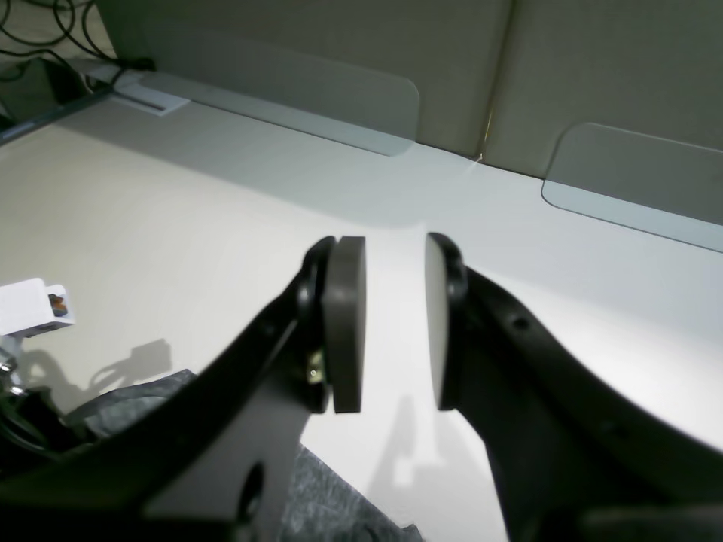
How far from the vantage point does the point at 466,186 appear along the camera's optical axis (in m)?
0.605

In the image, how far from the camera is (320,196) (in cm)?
58.7

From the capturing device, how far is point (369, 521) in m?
0.310

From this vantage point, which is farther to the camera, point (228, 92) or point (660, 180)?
point (228, 92)

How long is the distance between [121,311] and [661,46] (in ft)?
2.212

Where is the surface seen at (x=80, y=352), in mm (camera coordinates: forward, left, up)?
(423, 273, -80)

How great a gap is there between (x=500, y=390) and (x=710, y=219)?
0.670 meters

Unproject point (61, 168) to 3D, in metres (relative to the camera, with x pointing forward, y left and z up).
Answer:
(0.630, 0.433, 0.149)

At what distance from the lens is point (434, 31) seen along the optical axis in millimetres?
565

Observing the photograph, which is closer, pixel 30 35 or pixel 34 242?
pixel 34 242

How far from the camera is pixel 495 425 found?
0.079 m

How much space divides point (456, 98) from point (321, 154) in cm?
22.2

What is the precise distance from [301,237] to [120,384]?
0.248m

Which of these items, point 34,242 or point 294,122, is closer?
point 34,242

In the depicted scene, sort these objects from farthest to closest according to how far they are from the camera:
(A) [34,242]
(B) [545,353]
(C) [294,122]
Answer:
(C) [294,122]
(A) [34,242]
(B) [545,353]

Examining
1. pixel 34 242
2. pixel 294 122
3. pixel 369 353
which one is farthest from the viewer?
pixel 294 122

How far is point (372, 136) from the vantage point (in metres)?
0.693

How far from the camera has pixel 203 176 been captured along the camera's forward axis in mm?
617

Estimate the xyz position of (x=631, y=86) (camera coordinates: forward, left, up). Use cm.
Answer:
(49.0, -33.8, 23.2)

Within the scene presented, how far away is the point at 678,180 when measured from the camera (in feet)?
1.745

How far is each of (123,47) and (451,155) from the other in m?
0.695

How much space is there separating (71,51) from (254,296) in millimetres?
805

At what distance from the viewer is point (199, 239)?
1.740ft
